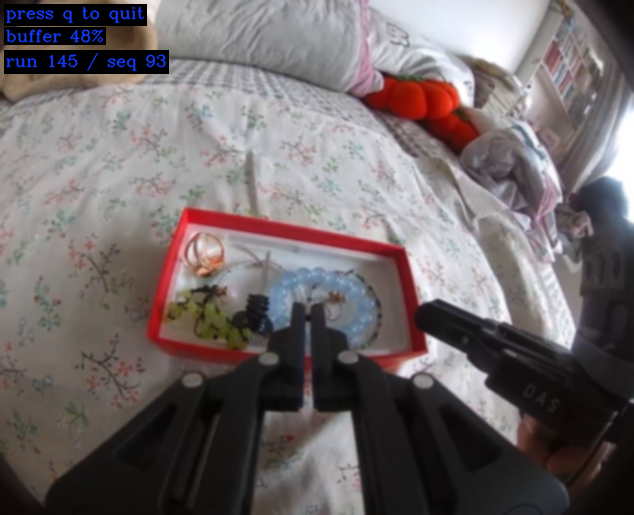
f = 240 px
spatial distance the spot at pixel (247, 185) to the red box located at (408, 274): 19.6 centimetres.
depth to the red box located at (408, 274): 18.4 centimetres.
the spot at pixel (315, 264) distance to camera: 18.2 centimetres.
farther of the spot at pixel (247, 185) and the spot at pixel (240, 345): The spot at pixel (247, 185).
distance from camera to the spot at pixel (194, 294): 13.5 centimetres.
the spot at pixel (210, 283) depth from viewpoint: 15.2 centimetres.
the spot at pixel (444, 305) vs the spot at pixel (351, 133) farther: The spot at pixel (351, 133).
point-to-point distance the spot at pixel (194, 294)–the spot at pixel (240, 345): 4.3 centimetres.
